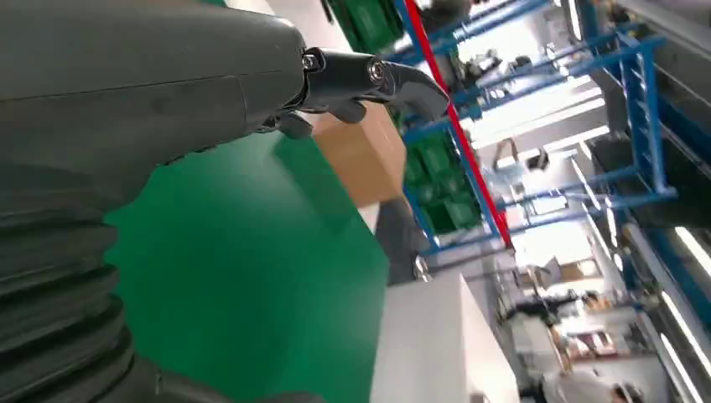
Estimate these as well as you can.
- Range to point (x=313, y=143) (centimeters)?
= 75.6
